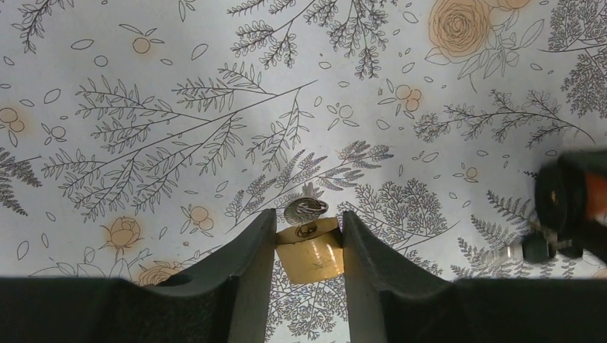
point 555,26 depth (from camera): 7.9 in
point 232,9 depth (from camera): 7.0 in
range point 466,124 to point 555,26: 3.2 in
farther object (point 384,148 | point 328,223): point 384,148
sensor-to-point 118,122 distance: 7.3 in
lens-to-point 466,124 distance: 8.1 in
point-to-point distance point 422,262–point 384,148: 3.4 in
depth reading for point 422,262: 8.9 in
